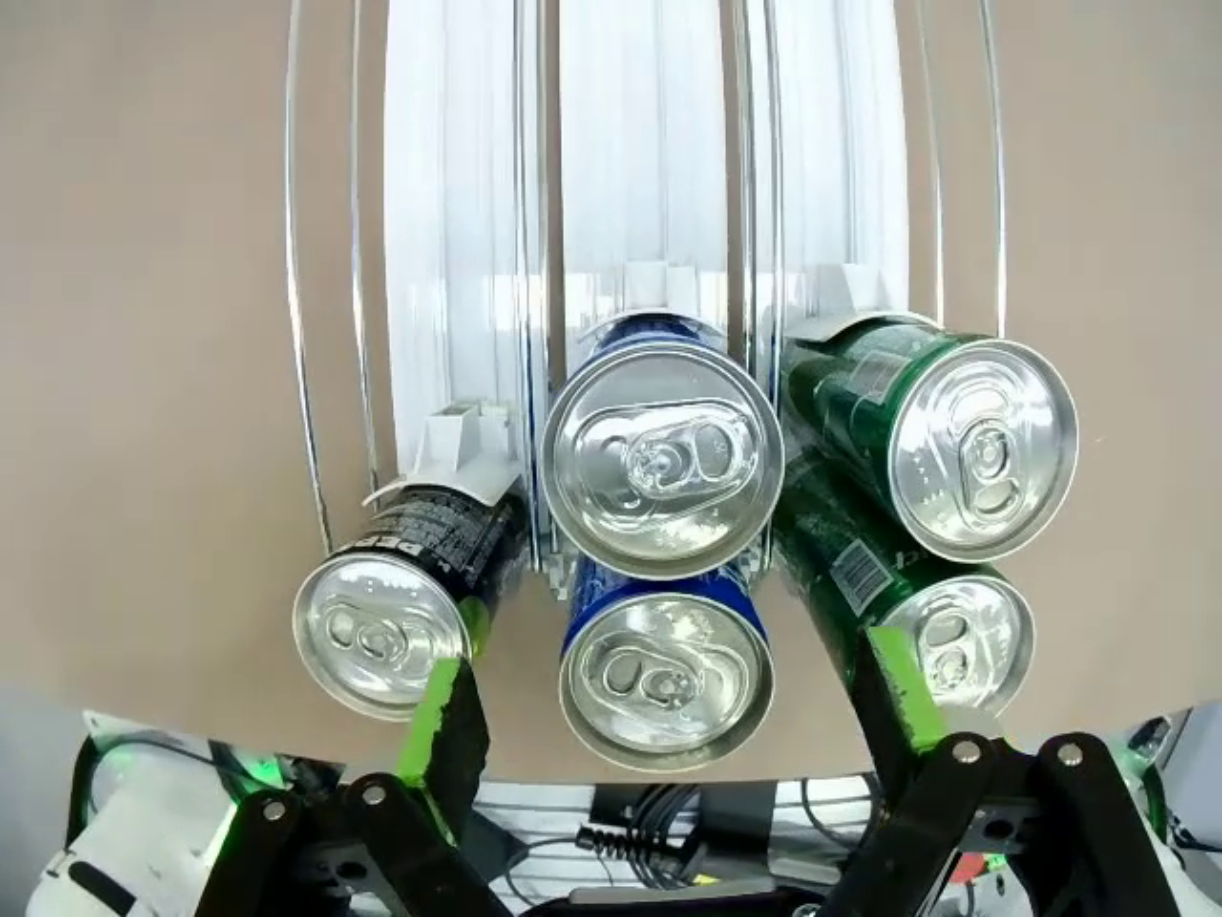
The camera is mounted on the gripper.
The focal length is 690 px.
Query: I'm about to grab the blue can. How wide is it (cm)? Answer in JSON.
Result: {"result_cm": 5}
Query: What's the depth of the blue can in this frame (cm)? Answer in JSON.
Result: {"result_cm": 14}
